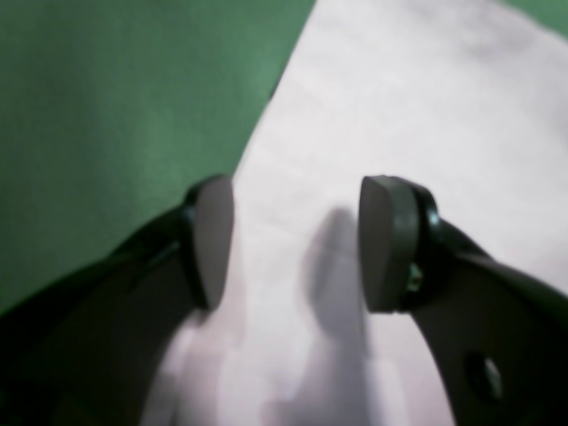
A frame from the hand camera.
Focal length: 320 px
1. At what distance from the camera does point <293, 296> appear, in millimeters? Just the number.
123
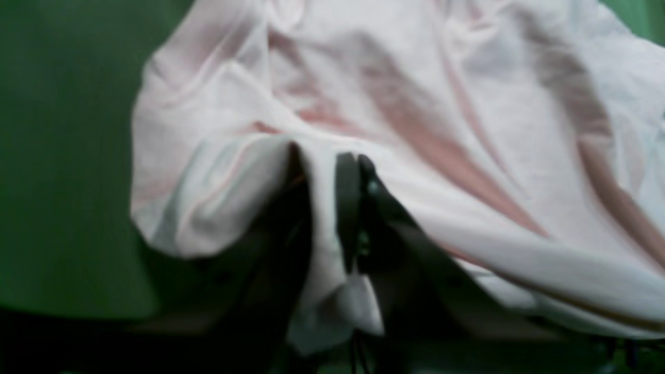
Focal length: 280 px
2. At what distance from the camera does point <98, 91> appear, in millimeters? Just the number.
160
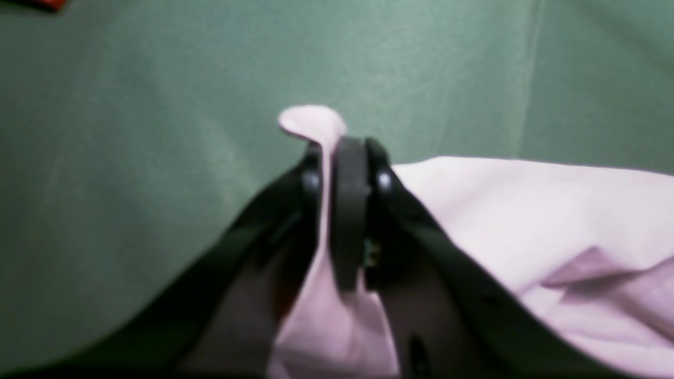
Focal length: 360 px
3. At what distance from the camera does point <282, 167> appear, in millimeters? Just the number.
193
